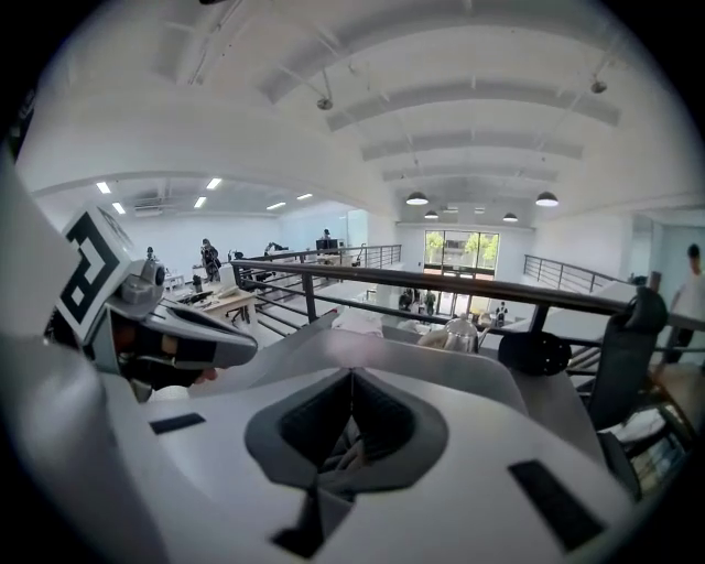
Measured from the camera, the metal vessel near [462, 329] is 44 cm away.
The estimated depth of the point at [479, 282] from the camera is 65 cm.
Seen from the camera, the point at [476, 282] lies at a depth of 66 cm.
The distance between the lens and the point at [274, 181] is 226 cm.
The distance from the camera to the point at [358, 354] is 32 cm.
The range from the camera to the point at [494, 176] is 346 cm.
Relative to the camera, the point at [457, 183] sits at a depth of 441 cm.
